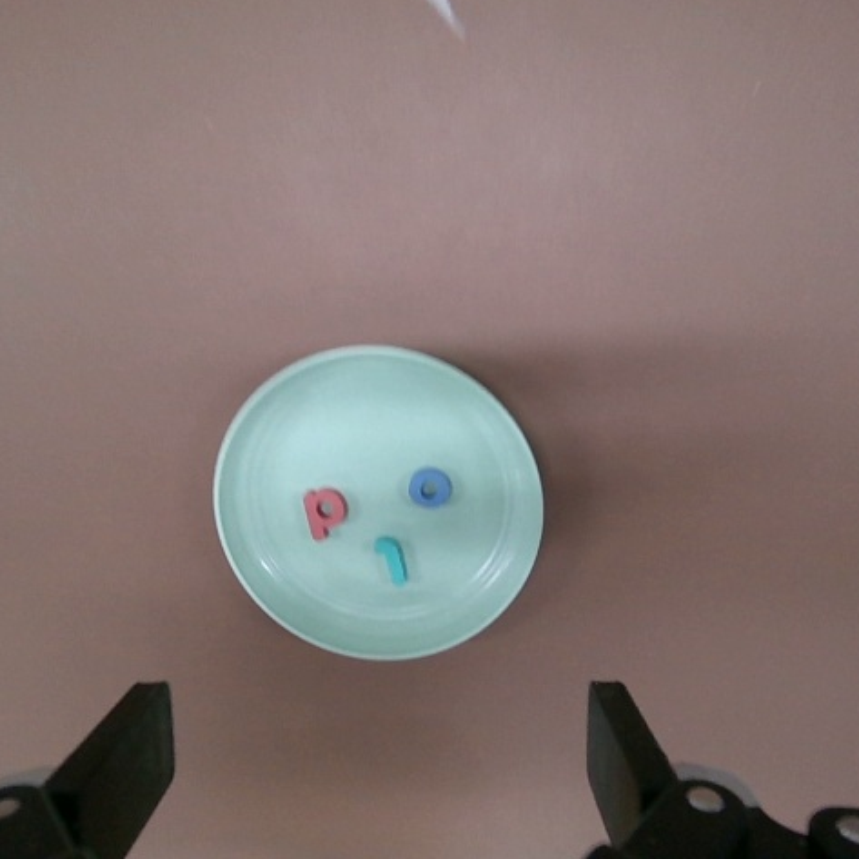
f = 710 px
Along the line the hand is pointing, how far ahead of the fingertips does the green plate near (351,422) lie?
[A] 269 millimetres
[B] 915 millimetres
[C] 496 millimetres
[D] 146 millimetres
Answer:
[A] 269 millimetres
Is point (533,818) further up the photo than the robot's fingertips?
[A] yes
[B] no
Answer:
[B] no
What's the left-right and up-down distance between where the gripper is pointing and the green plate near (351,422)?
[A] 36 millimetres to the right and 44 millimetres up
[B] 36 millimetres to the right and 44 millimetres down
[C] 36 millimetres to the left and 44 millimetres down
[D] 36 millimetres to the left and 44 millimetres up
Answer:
[D] 36 millimetres to the left and 44 millimetres up
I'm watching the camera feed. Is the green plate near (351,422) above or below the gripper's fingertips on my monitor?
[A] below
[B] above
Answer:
[B] above
